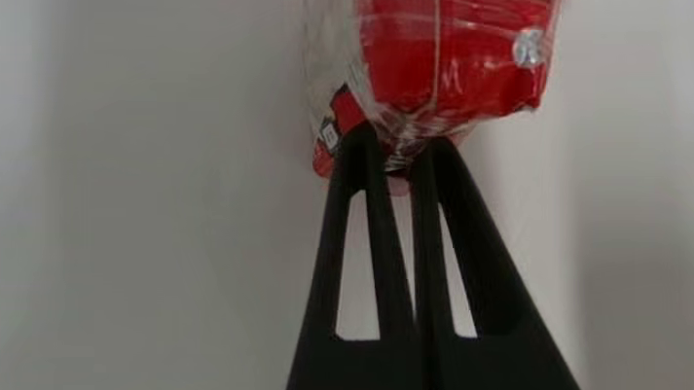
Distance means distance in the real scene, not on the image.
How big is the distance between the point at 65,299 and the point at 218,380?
1.68 inches

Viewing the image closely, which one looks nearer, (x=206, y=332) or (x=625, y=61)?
(x=206, y=332)

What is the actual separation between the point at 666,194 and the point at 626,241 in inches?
0.74

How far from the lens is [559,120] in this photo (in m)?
0.175

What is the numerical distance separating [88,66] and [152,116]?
0.071 ft

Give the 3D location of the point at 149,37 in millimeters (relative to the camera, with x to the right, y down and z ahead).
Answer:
(-53, -42, 167)

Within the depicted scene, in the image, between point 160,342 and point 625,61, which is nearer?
point 160,342

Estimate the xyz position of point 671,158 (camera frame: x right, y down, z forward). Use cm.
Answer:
(9.2, -1.1, 17.7)

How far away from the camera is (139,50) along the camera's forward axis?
0.166 metres

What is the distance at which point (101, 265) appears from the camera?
158mm

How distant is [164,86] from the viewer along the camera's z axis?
6.51 inches

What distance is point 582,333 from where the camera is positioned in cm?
16.8

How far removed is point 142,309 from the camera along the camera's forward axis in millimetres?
158

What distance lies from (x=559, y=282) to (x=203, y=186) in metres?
0.098

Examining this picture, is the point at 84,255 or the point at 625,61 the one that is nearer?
the point at 84,255

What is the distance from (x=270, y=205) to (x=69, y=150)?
53 millimetres

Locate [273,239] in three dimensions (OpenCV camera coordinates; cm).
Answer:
(-1.9, 1.1, 16.3)

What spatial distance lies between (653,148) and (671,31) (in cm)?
3.7

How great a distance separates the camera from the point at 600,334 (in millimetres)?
168

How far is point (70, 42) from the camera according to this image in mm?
164

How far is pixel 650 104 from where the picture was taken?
7.04 inches
